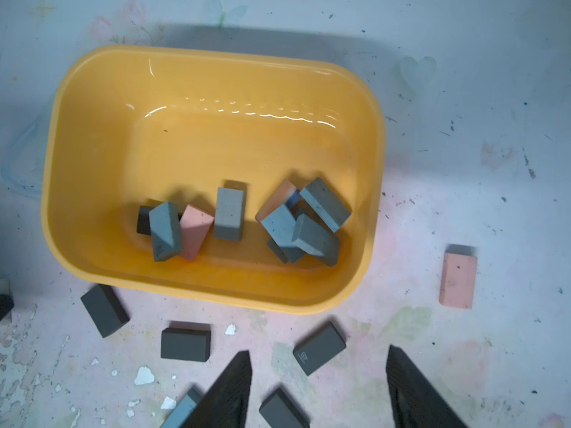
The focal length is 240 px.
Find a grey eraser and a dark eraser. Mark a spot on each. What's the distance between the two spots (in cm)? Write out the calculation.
Grey eraser: at (229, 212), depth ~ 22.3 cm
Dark eraser: at (101, 302), depth ~ 23.4 cm
Gap across the image ~ 15.3 cm
Depth gap = 23.4 - 22.3 = 1.1 cm
Distance = sqrt(gap across the image**2 + depth gap**2) = sqrt(15.3**2 + 1.1**2) = 15.3 cm
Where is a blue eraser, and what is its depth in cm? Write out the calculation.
Pixel: (165, 230)
Edges: (161, 204), (169, 258)
Apparent size = sqrt((169 - 161)**2 + (258 - 204)**2) = 55 px
Actual size ~ 4.6 cm
Distance from the camera = focal length * actual size / apparent size = 240 * 4.6 / 55 = 20.1 cm
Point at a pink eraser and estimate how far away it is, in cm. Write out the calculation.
Pixel: (458, 278)
Edges: (441, 279), (474, 282)
Apparent size = sqrt((474 - 441)**2 + (282 - 279)**2) = 33 px
Actual size ~ 2.9 cm
Distance from the camera = focal length * actual size / apparent size = 240 * 2.9 / 33 = 21.1 cm
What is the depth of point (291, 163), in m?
0.231
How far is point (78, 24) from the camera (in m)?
0.256
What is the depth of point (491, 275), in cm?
22.1
